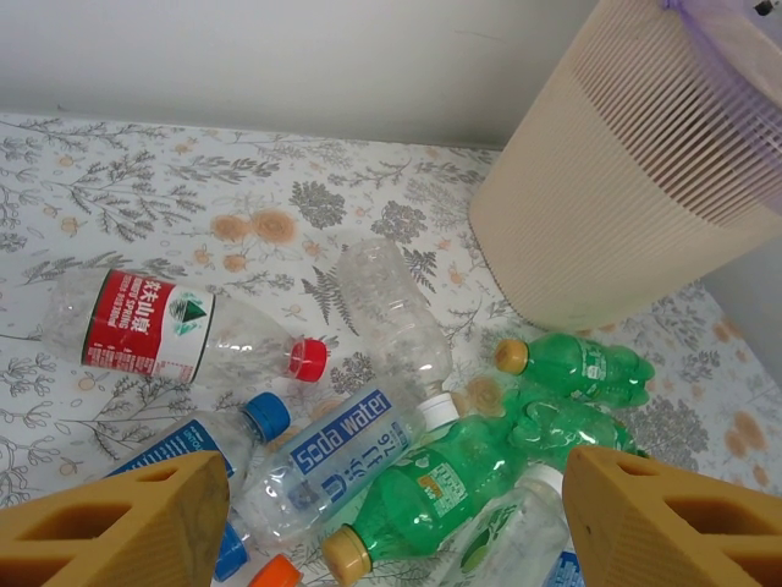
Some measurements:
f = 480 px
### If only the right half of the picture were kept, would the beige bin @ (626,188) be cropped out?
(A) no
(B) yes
(A)

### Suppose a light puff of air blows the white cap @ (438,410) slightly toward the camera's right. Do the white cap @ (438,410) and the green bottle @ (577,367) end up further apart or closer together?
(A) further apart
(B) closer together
(B)

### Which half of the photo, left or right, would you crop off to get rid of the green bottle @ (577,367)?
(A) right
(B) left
(A)

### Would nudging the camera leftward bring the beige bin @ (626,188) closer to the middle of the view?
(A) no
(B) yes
(A)

